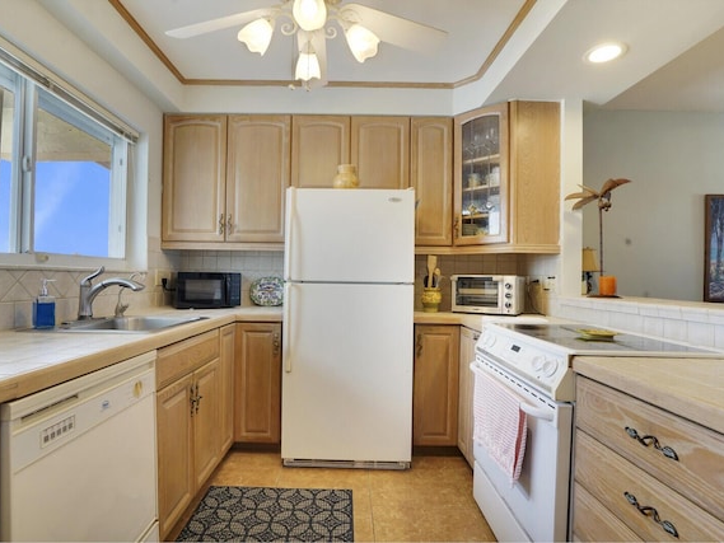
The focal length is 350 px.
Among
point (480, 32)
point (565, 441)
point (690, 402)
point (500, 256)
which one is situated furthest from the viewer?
point (500, 256)

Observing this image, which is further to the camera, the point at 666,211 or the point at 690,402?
the point at 666,211

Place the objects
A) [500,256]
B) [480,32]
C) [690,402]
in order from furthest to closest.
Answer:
[500,256]
[480,32]
[690,402]

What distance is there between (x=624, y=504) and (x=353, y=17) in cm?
173

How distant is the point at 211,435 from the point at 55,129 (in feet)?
5.60

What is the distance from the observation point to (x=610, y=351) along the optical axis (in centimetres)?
110

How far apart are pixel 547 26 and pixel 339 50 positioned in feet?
3.60

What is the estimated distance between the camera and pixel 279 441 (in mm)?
2133

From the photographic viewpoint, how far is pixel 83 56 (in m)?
1.67

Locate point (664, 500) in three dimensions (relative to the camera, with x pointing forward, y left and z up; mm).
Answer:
(756, -632, -479)

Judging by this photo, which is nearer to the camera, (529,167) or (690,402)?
(690,402)

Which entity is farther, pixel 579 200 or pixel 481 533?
pixel 579 200

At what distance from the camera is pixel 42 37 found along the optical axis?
1.44m

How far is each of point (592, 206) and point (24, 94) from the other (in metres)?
3.33

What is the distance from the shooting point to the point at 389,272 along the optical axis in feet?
6.50

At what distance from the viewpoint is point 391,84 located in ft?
7.96

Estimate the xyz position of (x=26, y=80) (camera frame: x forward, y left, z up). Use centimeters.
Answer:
(149, 146, 83)

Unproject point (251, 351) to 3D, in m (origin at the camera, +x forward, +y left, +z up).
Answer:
(2.13, 0.68, -0.49)

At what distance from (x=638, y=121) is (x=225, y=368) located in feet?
11.2

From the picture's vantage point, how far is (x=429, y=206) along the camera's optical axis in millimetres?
2458

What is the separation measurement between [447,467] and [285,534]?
101cm

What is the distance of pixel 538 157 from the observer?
2.21 meters

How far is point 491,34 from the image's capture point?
75.0 inches
